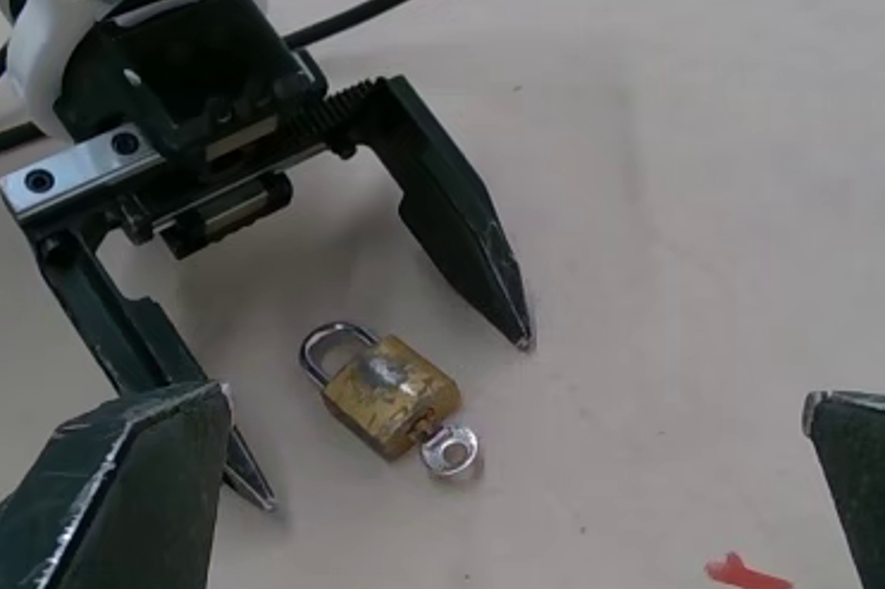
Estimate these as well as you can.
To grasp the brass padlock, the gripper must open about 0.9 inches.
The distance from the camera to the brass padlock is 8.4 inches.
